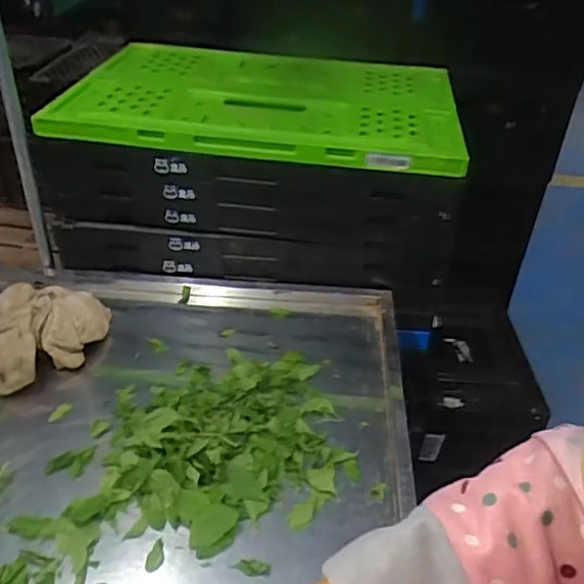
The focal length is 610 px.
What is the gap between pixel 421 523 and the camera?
1.155ft

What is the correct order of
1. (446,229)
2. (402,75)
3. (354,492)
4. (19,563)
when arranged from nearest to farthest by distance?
(19,563), (354,492), (446,229), (402,75)

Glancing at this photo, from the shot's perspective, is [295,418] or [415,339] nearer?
[295,418]

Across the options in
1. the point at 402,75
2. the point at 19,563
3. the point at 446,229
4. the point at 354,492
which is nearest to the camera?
the point at 19,563

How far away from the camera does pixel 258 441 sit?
684mm

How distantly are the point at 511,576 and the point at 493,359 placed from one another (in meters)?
0.922

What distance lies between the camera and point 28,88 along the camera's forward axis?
1948 millimetres

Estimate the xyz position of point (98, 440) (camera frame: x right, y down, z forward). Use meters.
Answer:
(-0.225, 0.173, 0.703)

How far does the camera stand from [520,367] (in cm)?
122.6

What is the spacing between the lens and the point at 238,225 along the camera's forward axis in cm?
87.6

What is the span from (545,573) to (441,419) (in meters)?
0.782

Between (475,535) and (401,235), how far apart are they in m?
0.577

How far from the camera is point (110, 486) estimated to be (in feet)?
2.084

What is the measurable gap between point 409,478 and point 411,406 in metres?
0.458

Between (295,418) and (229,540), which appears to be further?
(295,418)

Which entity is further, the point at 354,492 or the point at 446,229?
the point at 446,229

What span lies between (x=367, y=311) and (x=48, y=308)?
453 mm

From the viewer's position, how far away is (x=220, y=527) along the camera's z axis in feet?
1.997

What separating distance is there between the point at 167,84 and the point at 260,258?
297 millimetres

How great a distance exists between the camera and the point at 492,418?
1092 millimetres

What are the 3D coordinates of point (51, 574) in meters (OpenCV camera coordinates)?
(-0.228, 0.267, 0.573)

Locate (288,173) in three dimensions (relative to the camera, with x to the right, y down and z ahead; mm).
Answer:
(-5, -162, 827)

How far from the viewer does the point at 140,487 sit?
64.2cm
